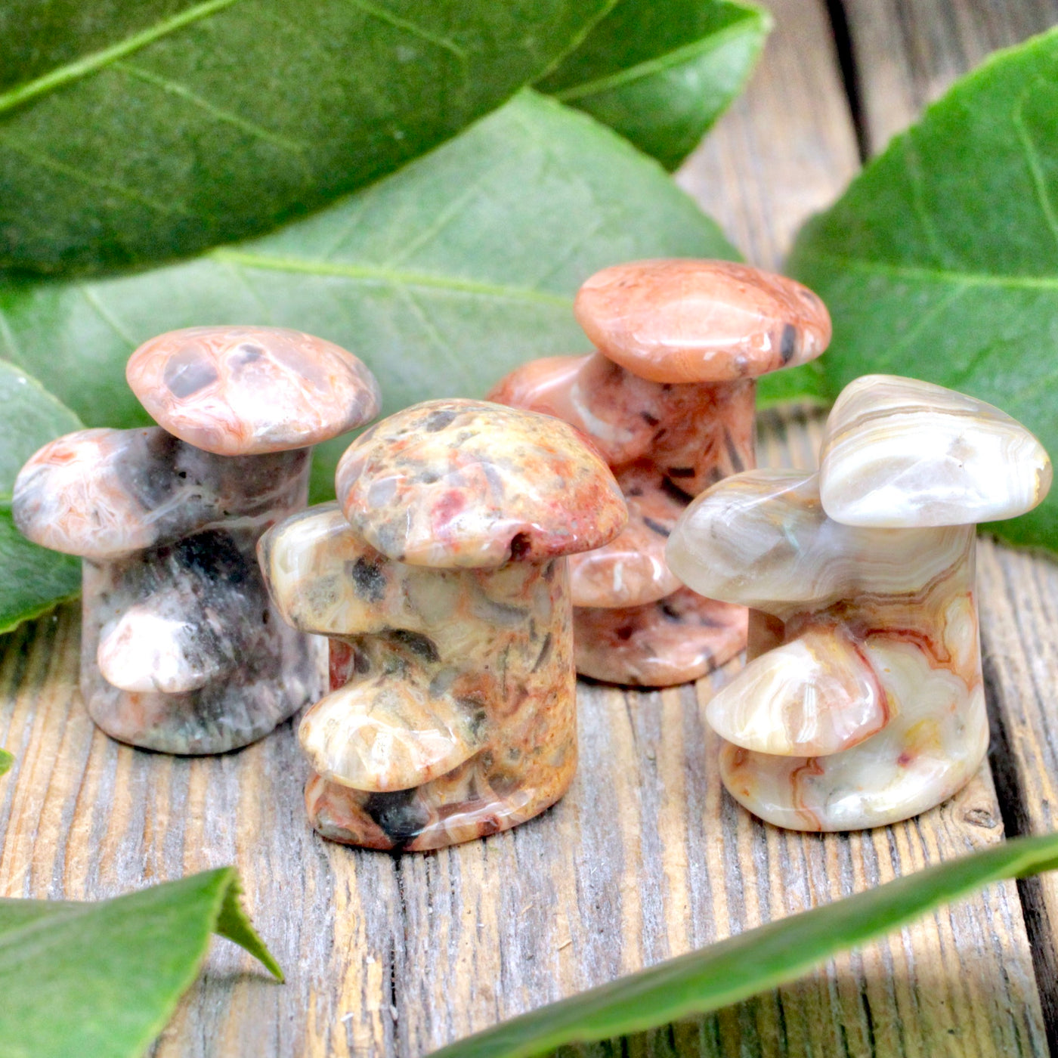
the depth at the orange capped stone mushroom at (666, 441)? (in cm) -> 18.8 centimetres.
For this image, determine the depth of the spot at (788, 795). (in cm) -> 17.2 centimetres.
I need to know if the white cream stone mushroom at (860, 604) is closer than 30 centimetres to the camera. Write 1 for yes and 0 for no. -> 1
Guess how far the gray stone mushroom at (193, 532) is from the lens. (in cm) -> 17.7 centimetres.
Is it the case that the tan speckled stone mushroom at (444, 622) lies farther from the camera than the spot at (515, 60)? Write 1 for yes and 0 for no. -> 0
